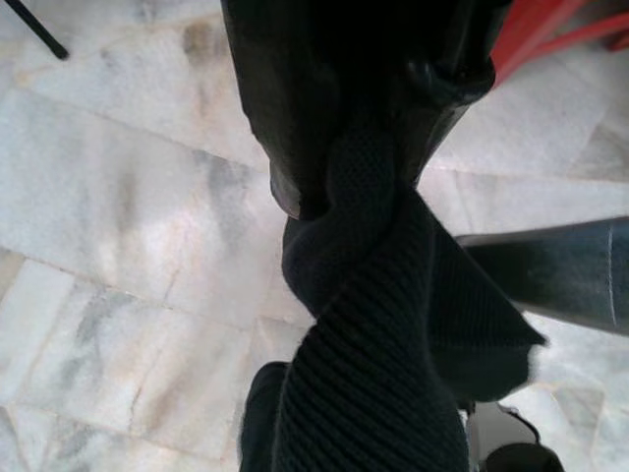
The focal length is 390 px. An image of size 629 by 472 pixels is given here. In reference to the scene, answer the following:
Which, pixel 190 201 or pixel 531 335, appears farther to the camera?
pixel 190 201

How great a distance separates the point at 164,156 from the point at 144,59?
0.20 meters

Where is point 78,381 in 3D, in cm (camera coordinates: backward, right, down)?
(-75.7, -46.0, 26.9)

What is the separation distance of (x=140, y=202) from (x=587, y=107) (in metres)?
0.91

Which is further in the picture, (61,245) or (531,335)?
(61,245)

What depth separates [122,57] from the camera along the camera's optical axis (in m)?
0.76

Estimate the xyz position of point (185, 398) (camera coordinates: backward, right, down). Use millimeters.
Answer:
(-755, -250, 302)

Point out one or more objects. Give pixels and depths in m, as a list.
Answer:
- shirt (382, 344): 0.055 m

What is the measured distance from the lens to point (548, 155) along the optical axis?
0.77 meters

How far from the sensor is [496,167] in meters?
0.76

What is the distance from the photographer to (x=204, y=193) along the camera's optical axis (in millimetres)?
760

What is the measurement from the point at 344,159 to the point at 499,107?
82.6 cm

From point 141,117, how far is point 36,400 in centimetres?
58.6

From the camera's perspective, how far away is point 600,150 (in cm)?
77.4

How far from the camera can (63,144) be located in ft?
2.50

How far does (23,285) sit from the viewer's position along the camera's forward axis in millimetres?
761

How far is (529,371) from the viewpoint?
3.75 inches
